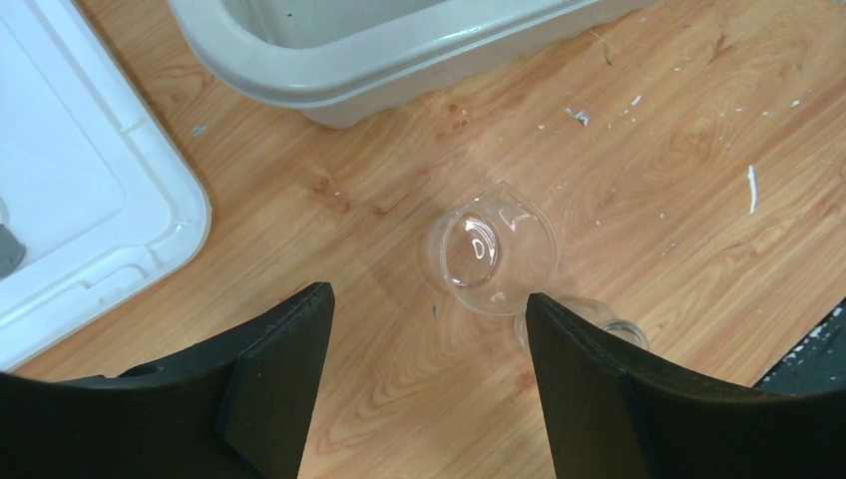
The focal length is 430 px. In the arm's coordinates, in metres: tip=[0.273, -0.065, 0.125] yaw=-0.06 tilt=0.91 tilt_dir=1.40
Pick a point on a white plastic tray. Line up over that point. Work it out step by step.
White plastic tray: at (104, 205)
Spot straight below the gripper: (404, 280)
Offset right in the picture ≈ -0.165 m
Offset up in the picture ≈ 0.039 m
Picture right, in the arm's axes = (cos(yaw), sin(yaw)) = (cos(-0.06), sin(-0.06)) = (0.998, -0.060)
Picture up, in the arm's axes = (-sin(yaw), cos(yaw)) = (0.060, 0.998)
Move = offset right * picture right + offset up * picture up = -0.165 * (0.998, -0.060) + 0.039 * (0.060, 0.998) = (-0.162, 0.049) m
New position = tip + move = (0.273, -0.065) + (-0.162, 0.049) = (0.111, -0.016) m
Length of the move = sqrt((-0.162)^2 + 0.049^2) = 0.169 m
Lined up before the move (within 0.02 m)? 0.169 >= 0.02, so no
